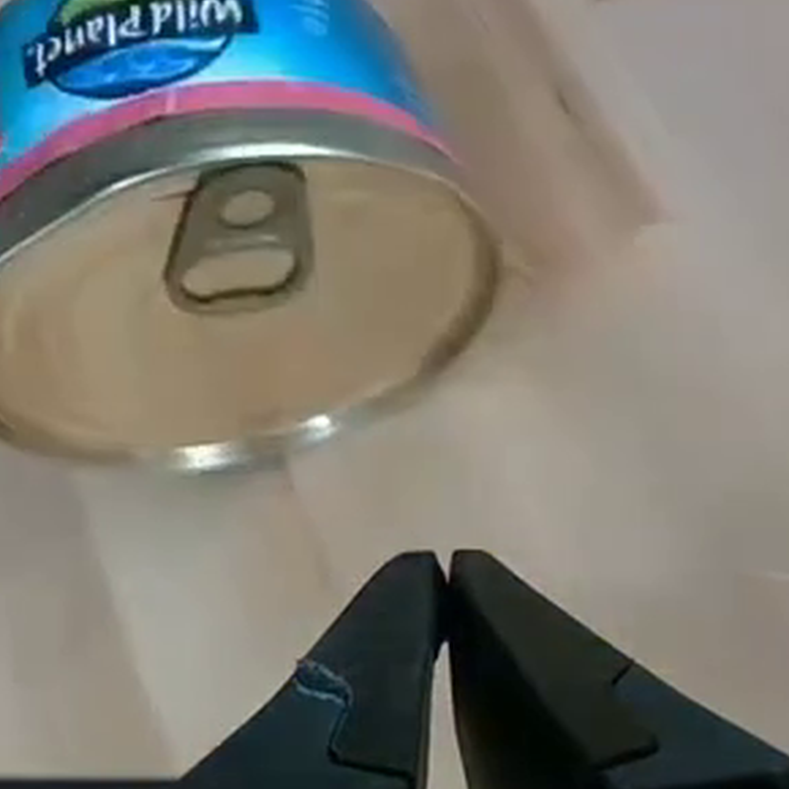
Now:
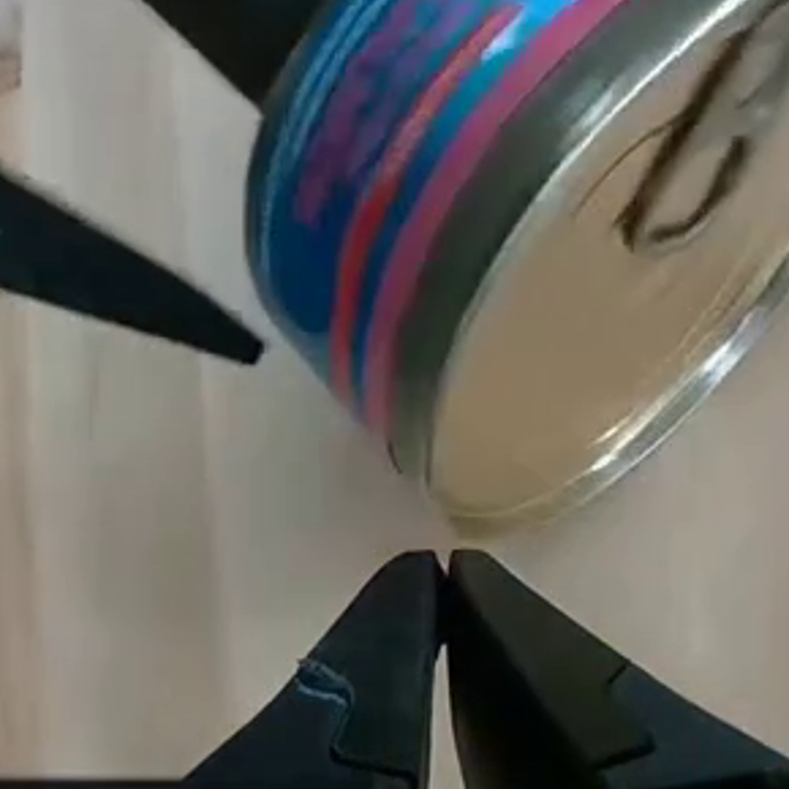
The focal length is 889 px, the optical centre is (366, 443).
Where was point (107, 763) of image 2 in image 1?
out of view
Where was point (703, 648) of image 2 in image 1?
[565, 588]
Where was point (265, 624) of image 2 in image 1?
[177, 669]
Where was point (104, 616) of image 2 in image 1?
[29, 700]
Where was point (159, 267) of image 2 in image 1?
moved
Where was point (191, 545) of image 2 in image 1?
[95, 613]
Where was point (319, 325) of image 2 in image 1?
moved
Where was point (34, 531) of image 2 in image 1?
out of view
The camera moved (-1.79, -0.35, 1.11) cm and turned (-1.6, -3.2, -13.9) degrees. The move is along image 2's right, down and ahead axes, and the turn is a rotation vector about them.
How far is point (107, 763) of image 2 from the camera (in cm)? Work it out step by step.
Same point in image 1: out of view, so can't triangulate
Depth: about 17.4 cm
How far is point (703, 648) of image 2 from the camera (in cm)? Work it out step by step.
Same point in image 1: (565, 588)
Lens distortion: small
With the camera's turn undone = (565, 588) rotated by (1.6, 3.2, 13.9) degrees = (578, 614)
Parallax in x = 578 - 703 = -125 px
Pixels from centre = 578 - 366 = 212 px
Depth = (focal length * move right - pixels from centre * move ahead) / parallax = (889 * (-1.79) - 212 * 1.11) / (-125) = (-1591.31 - 235.32) / (-125) = -1826.63 / (-125) = 14.6 cm
